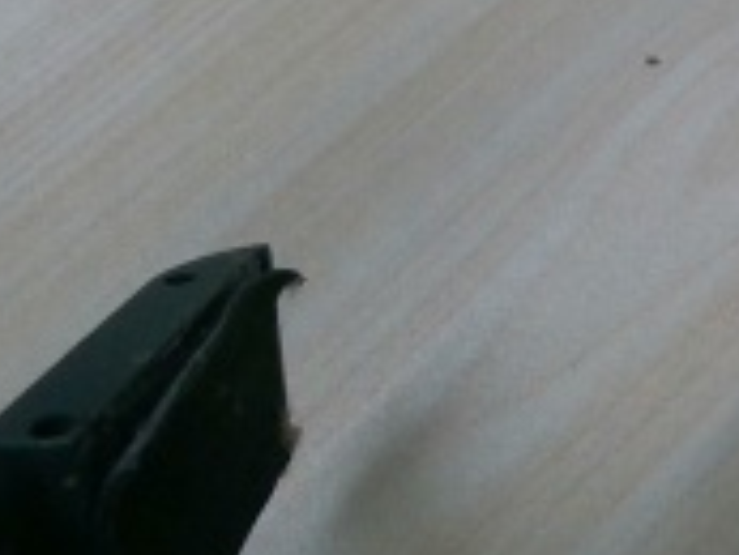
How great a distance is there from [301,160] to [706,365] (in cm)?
6.6

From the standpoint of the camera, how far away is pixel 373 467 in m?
0.121

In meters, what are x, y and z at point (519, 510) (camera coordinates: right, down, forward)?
(0.019, 0.029, 0.114)

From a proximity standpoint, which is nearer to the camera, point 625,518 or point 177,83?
point 625,518

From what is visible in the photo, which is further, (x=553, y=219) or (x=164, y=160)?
(x=164, y=160)

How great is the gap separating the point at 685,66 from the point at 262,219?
0.215ft

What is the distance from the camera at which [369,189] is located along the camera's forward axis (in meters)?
0.135

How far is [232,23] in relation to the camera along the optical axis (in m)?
0.153

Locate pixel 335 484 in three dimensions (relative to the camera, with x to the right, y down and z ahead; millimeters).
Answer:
(-4, 26, 122)

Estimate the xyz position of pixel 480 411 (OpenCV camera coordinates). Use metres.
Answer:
(0.015, 0.017, 0.120)

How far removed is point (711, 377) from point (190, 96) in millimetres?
89

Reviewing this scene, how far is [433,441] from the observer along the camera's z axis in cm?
12.0

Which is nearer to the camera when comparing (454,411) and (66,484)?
(66,484)

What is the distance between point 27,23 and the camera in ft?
0.537

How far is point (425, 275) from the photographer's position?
12.8 centimetres

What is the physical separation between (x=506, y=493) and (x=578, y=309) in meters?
0.025

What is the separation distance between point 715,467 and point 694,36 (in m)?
0.064

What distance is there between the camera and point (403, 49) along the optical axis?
0.143m

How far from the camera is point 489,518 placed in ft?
0.376

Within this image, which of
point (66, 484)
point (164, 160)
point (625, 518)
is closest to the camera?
point (66, 484)

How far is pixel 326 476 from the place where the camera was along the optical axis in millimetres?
122

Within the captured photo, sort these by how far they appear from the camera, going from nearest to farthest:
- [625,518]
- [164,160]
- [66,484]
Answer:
[66,484] → [625,518] → [164,160]

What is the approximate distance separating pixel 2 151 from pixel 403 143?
63 millimetres
